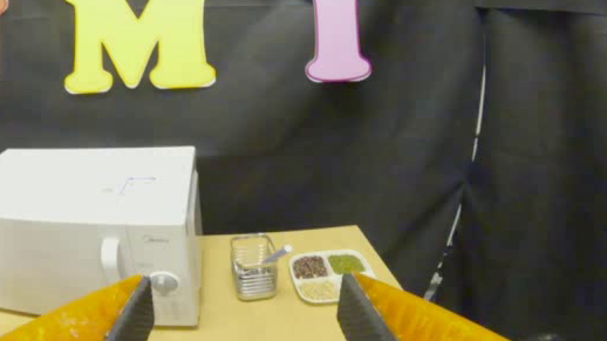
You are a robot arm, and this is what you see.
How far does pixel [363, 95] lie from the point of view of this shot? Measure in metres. 0.89
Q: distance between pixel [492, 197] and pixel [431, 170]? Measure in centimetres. 21
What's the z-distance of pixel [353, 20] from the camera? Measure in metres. 0.81
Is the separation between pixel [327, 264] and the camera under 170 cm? yes
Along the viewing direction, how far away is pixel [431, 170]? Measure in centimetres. 102
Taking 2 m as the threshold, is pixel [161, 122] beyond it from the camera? no
